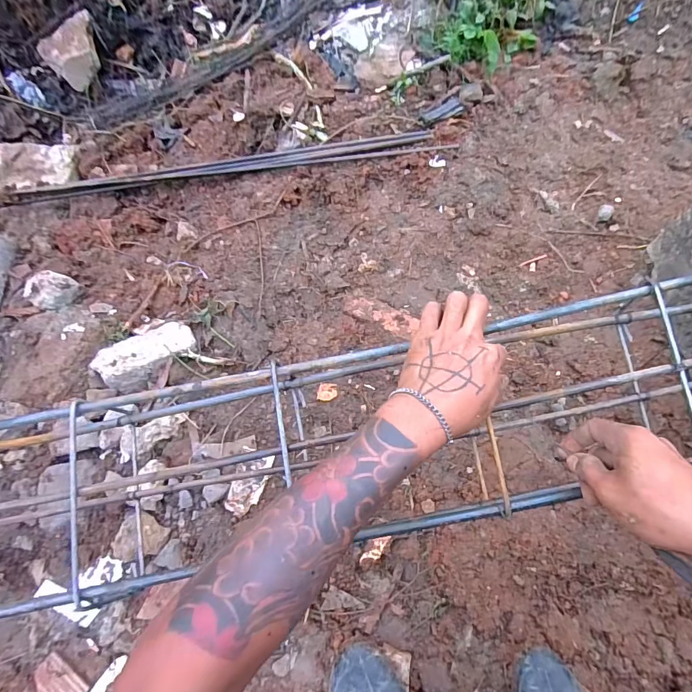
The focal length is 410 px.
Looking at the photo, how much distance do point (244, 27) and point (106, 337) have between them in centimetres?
77.7

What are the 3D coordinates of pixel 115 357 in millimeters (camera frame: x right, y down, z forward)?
(-380, 22, 718)

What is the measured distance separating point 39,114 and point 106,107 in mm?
182

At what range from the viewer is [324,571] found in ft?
0.80

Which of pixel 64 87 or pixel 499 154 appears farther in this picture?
pixel 64 87

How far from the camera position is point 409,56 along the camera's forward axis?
0.90m

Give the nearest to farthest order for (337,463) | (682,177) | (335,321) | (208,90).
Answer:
(337,463) → (335,321) → (682,177) → (208,90)

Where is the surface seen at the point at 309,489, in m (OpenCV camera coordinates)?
(-0.022, 0.093, 0.260)

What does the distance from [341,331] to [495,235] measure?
1.121 feet

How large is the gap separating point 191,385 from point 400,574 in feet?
1.27

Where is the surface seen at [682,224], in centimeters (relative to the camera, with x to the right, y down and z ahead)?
(52.8, -19.0, 61.5)

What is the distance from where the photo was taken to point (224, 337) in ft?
2.34

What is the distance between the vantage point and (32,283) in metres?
0.81

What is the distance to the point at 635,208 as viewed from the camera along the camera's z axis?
0.76 meters

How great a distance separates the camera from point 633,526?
0.825 feet

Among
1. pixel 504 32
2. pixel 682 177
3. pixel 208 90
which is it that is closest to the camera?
pixel 682 177

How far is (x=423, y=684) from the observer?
1.630ft

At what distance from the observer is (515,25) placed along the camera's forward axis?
0.88m

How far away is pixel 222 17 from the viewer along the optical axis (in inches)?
40.61

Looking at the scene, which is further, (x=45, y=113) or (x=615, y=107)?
(x=45, y=113)

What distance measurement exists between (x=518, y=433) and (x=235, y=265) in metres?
0.58

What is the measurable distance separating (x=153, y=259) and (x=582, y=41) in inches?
39.88

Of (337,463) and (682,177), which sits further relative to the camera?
(682,177)
